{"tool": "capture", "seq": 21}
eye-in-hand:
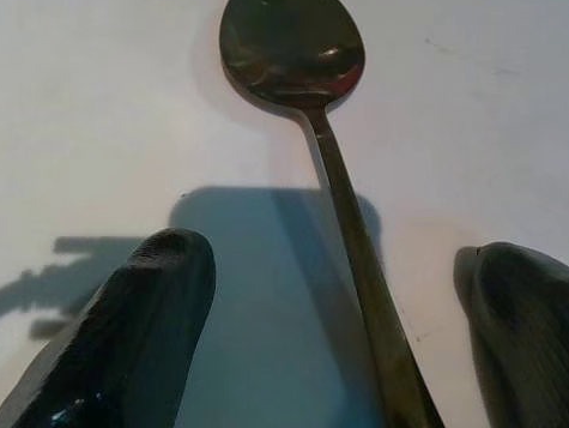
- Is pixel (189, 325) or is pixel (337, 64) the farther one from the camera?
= pixel (337, 64)
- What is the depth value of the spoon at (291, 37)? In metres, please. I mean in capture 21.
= 0.139
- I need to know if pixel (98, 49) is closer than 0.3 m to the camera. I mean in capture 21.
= yes
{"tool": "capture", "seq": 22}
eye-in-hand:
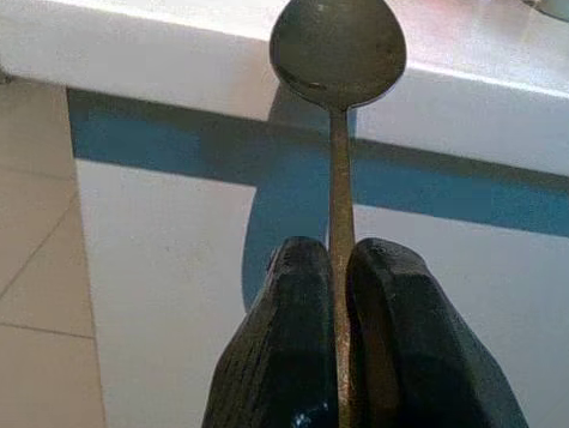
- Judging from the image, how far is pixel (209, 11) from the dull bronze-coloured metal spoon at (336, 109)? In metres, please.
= 0.093
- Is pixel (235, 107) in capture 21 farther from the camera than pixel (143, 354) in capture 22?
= no
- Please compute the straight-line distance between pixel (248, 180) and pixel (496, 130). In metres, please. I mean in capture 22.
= 0.118
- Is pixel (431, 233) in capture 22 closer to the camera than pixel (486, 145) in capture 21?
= no
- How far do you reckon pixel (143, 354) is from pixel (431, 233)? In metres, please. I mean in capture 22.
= 0.212
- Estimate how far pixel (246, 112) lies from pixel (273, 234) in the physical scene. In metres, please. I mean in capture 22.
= 0.079
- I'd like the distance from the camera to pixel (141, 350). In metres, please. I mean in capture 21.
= 0.066
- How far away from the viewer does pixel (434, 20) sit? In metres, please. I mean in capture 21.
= 0.156
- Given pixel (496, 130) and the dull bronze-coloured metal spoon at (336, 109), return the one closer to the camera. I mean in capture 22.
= dull bronze-coloured metal spoon at (336, 109)
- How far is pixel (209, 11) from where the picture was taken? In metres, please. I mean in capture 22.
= 0.209
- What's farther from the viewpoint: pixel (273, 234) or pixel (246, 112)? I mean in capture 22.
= pixel (273, 234)
